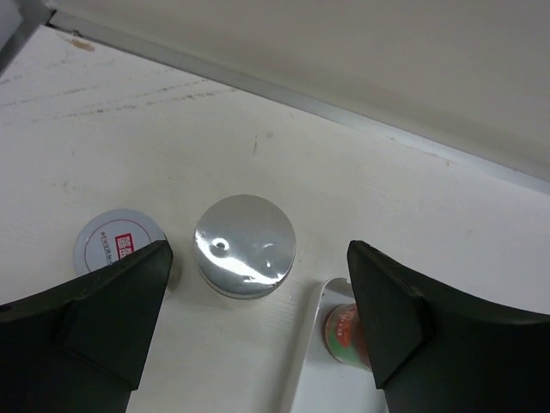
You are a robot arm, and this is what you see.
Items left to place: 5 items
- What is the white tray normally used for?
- Holding or carrying items
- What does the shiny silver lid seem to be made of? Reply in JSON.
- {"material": "metal"}
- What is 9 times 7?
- 9 times 7 is 63.
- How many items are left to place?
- There are 5 items left to place.
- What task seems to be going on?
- Picking up or sorting containers
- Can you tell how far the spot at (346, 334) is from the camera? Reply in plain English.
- Depth: 24.6 cm.
